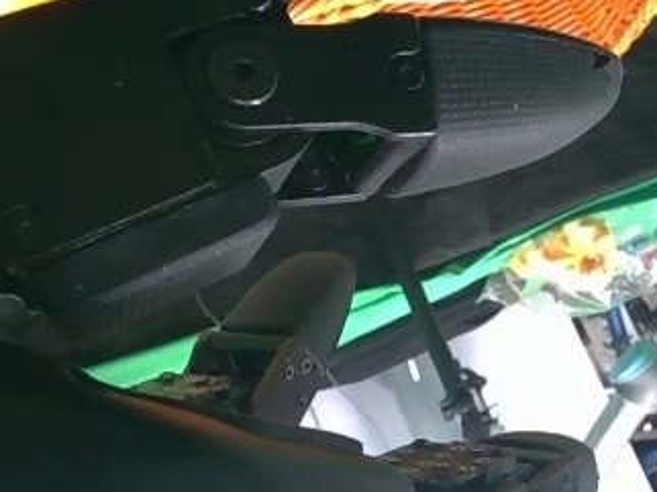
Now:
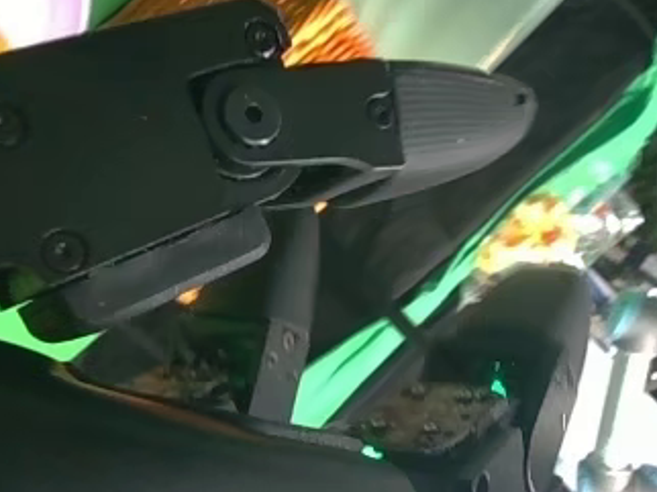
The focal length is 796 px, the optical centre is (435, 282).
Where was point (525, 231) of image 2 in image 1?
[568, 250]
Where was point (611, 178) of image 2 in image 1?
out of view
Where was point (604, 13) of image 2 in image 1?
out of view
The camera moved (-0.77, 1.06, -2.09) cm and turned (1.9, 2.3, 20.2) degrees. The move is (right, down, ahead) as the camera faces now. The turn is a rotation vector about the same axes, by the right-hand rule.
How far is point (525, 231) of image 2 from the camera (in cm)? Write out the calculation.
Same point in image 1: (568, 250)
Lens distortion: small
Corrected for the turn = (568, 250) rotated by (-1.9, -2.3, -20.2) degrees = (521, 238)
Parallax in y = 238 - 231 = 7 px, too small to triangulate
Estimated depth ≈ 107.3 cm
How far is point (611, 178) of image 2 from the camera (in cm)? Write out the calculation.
Same point in image 1: out of view, so can't triangulate
Estimated depth ≈ 116.4 cm
